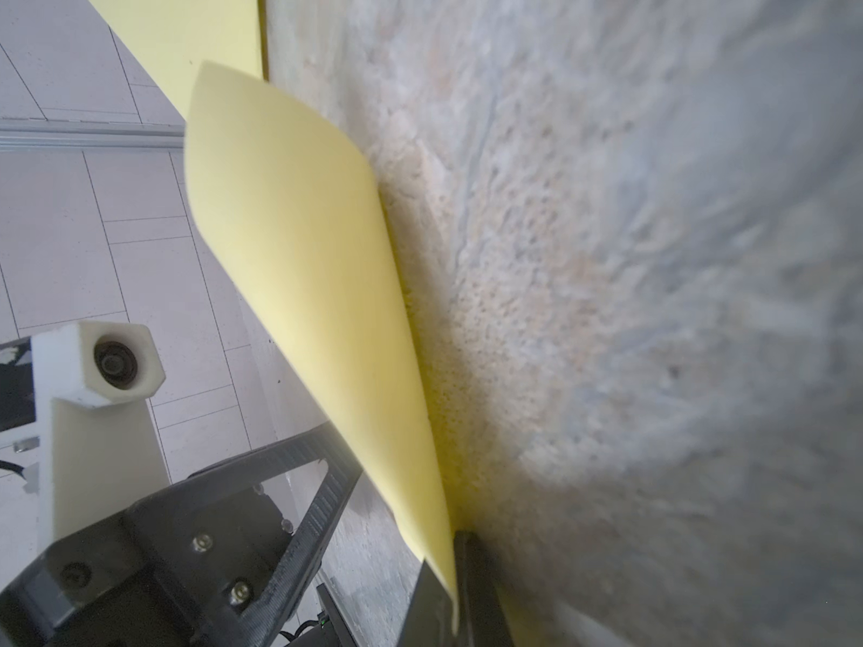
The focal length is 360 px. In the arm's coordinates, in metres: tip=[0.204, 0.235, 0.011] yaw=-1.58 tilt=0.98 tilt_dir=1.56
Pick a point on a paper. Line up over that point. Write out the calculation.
Paper: pixel (177, 34)
Spot straight below the gripper: (458, 547)
Offset right in the picture ≈ -0.155 m
Offset up in the picture ≈ 0.125 m
Picture right, in the arm's axes = (cos(yaw), sin(yaw)) = (cos(-1.58), sin(-1.58)) = (-0.009, -1.000)
Picture up, in the arm's axes = (-sin(yaw), cos(yaw)) = (1.000, -0.009)
Move = offset right × picture right + offset up × picture up = -0.155 × (-0.009, -1.000) + 0.125 × (1.000, -0.009) = (0.126, 0.154) m
New position = tip + move = (0.204, 0.235) + (0.126, 0.154) = (0.330, 0.389) m
Distance to move = √(0.126² + 0.154²) = 0.199 m
Lined up before moving (within 0.02 m)? 0.199 ≥ 0.02, so no
